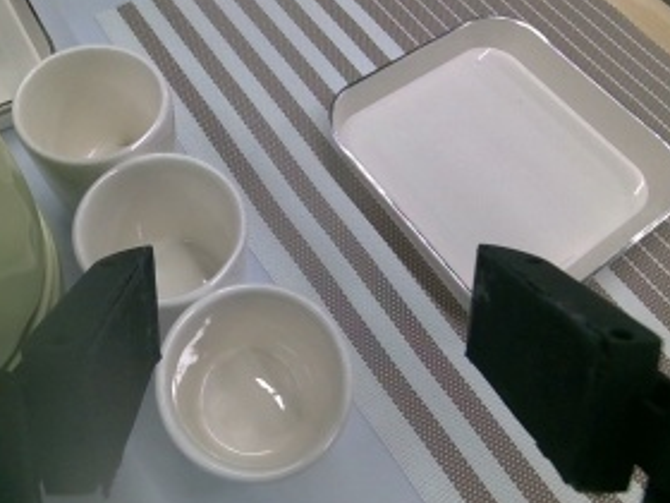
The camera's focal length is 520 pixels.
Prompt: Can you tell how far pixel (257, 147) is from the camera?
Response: 28.0 cm

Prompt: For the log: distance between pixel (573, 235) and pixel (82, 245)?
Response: 24.0 cm

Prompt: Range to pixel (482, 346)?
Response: 10.0 cm

